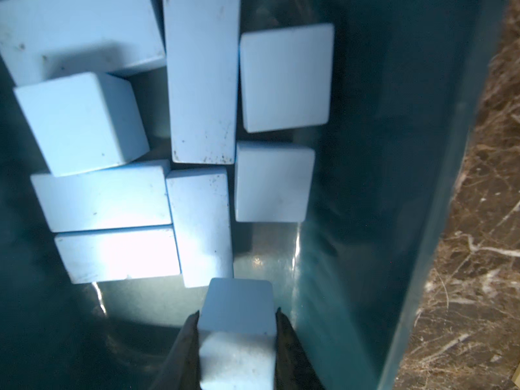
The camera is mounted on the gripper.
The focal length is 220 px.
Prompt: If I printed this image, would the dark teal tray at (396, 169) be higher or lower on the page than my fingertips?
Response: higher

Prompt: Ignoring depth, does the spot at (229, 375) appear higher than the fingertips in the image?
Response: no

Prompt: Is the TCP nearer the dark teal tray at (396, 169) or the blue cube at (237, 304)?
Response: blue cube

